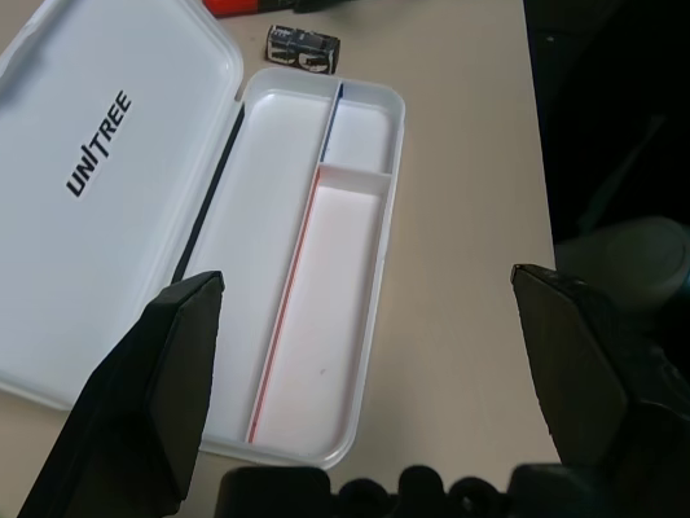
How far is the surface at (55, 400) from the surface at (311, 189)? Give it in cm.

approx. 14.0 cm

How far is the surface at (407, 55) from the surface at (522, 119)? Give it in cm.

approx. 8.1 cm

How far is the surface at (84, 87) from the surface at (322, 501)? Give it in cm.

approx. 19.4 cm

